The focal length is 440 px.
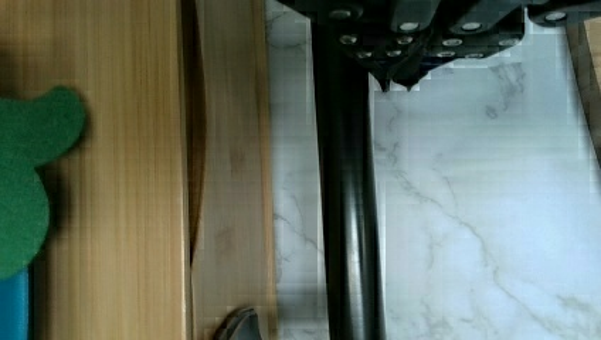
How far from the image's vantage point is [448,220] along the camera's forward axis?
25.0cm

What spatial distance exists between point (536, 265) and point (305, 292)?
13.0 centimetres

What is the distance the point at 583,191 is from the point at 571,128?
1.39 inches

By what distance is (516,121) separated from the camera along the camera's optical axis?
246 millimetres

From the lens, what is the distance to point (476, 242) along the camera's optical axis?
0.810 feet

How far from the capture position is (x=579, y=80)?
0.791 ft

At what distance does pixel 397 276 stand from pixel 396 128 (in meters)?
0.086

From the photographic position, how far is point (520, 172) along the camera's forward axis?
24.5cm

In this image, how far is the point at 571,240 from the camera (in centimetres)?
23.9

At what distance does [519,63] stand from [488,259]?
0.368ft

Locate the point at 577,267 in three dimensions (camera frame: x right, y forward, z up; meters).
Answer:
(0.147, 0.238, -0.055)

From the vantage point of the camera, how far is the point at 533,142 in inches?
9.62

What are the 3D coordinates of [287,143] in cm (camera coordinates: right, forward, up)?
(-1.2, 26.4, 1.3)

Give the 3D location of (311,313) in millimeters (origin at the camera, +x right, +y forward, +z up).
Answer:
(2, 259, -88)

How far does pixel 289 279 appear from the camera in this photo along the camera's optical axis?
0.856 ft

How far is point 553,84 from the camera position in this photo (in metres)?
0.244

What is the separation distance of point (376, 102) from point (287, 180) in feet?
0.231
